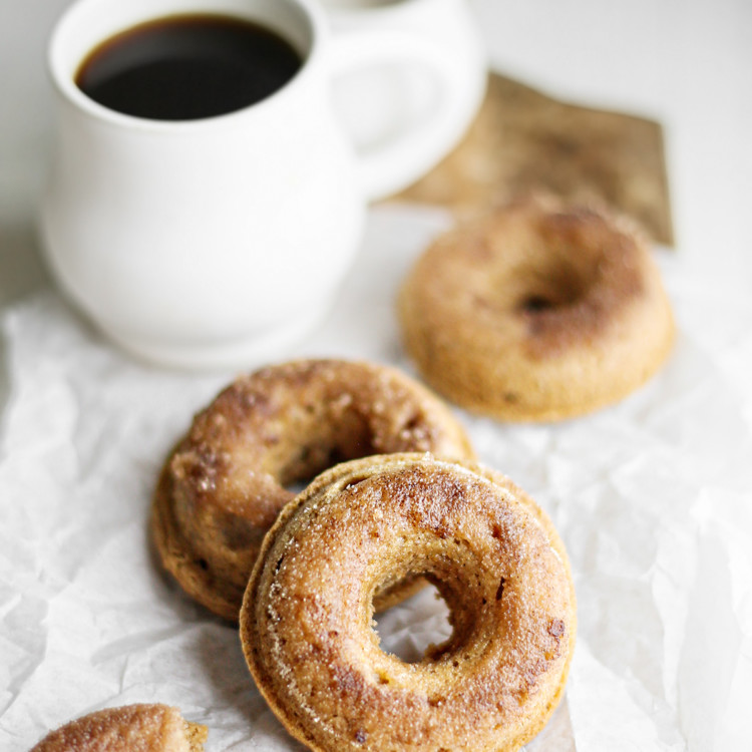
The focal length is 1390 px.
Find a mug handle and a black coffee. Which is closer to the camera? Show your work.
Mug handle: at (415, 136), depth ≈ 45.0 cm
Black coffee: at (188, 68), depth ≈ 40.5 cm
Compare the depths: 40.5 < 45.0
Closer: black coffee
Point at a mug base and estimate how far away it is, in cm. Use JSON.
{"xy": [220, 349], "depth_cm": 43.6}
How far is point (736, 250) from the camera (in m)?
0.500
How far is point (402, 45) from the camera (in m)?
0.416
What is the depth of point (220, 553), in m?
0.379
